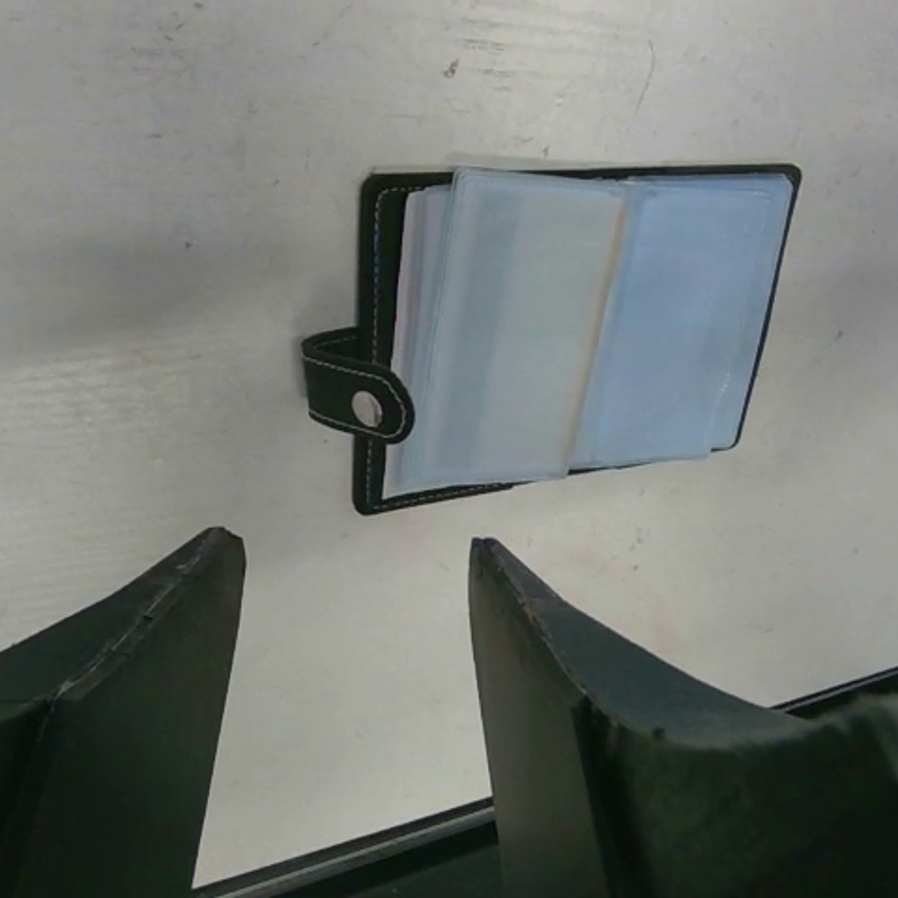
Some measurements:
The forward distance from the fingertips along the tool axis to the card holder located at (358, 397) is 6 cm.
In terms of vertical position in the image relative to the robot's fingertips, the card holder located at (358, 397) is further up.
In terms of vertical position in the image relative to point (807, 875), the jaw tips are further up.
